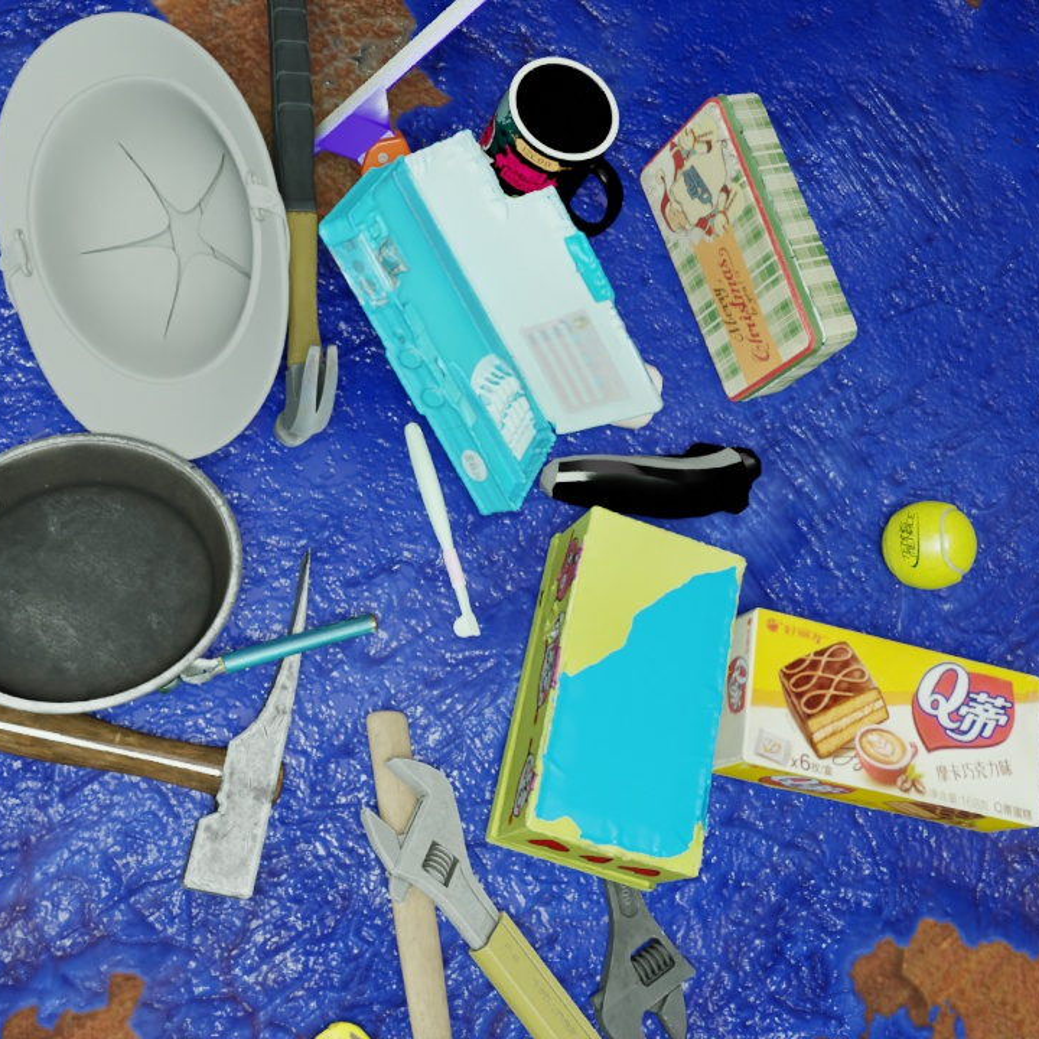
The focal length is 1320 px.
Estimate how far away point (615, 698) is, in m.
0.818
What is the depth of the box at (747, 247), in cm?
97.8
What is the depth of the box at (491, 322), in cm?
83.9
